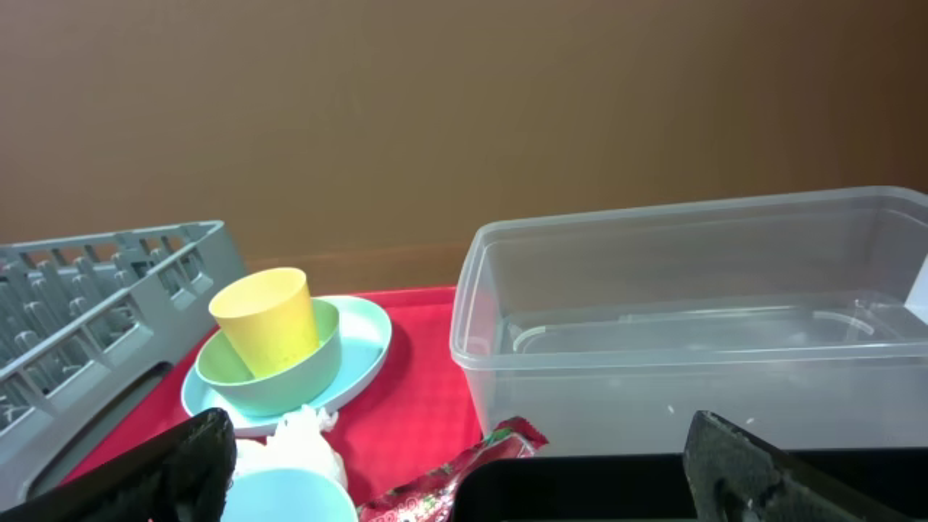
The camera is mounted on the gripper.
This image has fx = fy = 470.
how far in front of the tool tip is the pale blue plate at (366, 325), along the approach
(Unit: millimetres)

Something like 300 millimetres.

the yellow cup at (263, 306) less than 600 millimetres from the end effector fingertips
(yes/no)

yes

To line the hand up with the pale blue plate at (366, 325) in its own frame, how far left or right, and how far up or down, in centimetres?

The sideways and vertical offset from the gripper's axis to the pale blue plate at (366, 325) is 8.9 centimetres to the left and 16.6 centimetres down.

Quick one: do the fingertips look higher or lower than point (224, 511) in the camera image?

The fingertips are higher in the camera image.

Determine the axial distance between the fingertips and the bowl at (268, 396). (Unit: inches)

Approx. 7.8 inches.

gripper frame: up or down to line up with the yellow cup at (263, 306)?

For pointing at the yellow cup at (263, 306), the required vertical shift in the end effector's frame is down.

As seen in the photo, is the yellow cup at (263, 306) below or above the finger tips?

In the photo, the yellow cup at (263, 306) is above the finger tips.

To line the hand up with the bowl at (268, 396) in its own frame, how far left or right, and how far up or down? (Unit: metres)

To center the bowl at (268, 396) on the tool axis, the gripper moves 0.142 metres to the left and 0.164 metres down.

